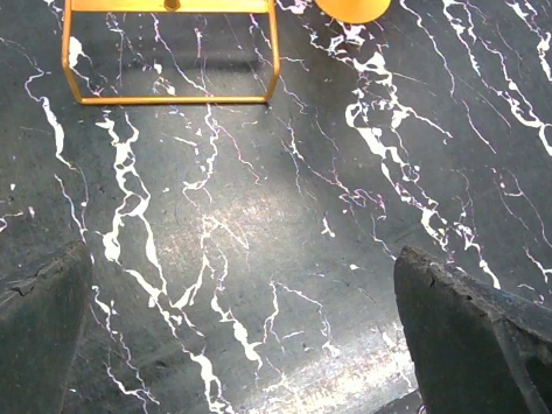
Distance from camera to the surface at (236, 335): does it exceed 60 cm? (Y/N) N
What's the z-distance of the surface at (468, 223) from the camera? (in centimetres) 41 cm
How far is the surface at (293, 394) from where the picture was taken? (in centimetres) 36 cm
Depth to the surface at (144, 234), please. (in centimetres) 37 cm
